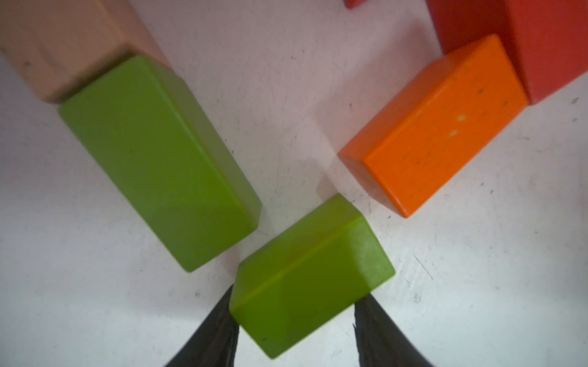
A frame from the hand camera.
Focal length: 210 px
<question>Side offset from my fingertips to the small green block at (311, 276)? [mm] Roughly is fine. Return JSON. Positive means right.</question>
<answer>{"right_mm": 6}</answer>
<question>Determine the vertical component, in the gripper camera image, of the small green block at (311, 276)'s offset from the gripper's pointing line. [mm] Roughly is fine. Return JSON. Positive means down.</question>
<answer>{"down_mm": -22}</answer>
